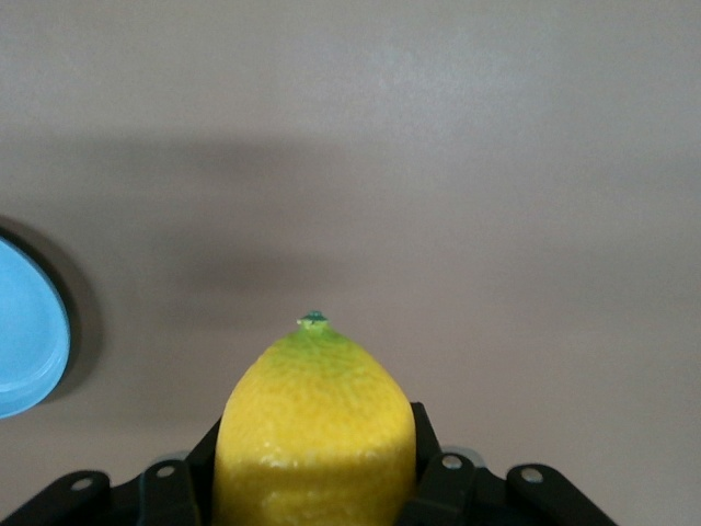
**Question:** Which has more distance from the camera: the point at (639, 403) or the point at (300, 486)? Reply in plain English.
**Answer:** Between the point at (300, 486) and the point at (639, 403), the greater distance from the camera belongs to the point at (639, 403).

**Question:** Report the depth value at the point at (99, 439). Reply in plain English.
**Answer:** The photo places the point at (99, 439) at a depth of 439 millimetres.

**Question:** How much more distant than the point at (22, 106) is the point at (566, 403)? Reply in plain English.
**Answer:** Along the depth axis, the point at (566, 403) lies beyond the point at (22, 106) by 109 millimetres.

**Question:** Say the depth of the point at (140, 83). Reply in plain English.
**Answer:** Measured from the camera, the point at (140, 83) is 334 millimetres away.

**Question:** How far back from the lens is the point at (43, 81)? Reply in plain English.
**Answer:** From the look of it, the point at (43, 81) is 331 millimetres from the camera.

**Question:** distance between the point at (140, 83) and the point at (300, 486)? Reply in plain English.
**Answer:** The real-world distance between the point at (140, 83) and the point at (300, 486) is approximately 344 millimetres.

